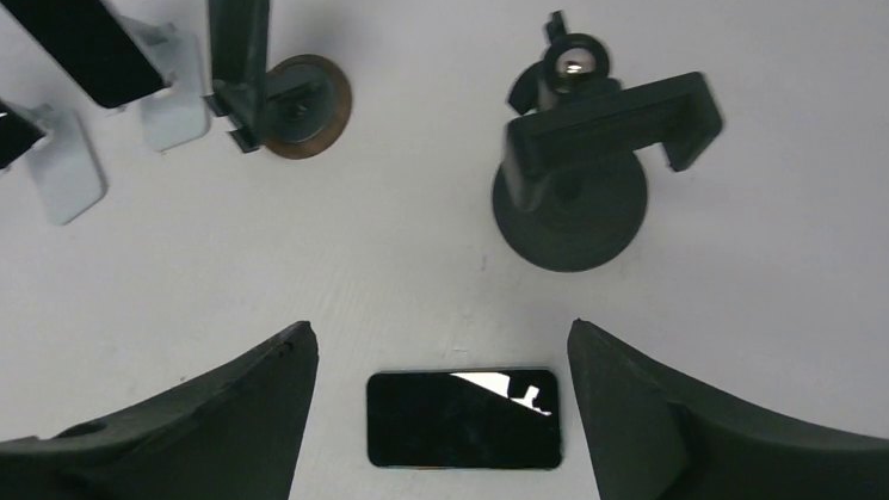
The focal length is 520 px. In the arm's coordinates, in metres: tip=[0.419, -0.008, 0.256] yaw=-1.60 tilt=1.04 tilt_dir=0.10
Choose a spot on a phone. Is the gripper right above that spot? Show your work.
Phone: pixel (452, 419)
Going straight down, the gripper lands at: (517, 339)
Error right in the picture ≈ -0.049 m
Error up in the picture ≈ -0.059 m
Picture right, in the arm's axes = (cos(yaw), sin(yaw)) = (cos(-1.60), sin(-1.60)) = (-0.029, -1.000)
Picture up, in the arm's axes = (-sin(yaw), cos(yaw)) = (1.000, -0.029)
Move = error right * picture right + error up * picture up = -0.049 * (-0.029, -1.000) + (-0.059) * (1.000, -0.029) = (-0.058, 0.051) m
New position = tip + move = (0.419, -0.008) + (-0.058, 0.051) = (0.361, 0.043) m
Length of the move = sqrt((-0.058)^2 + 0.051^2) = 0.077 m
Lined up (within 0.02 m)? 0.077 >= 0.02, so no
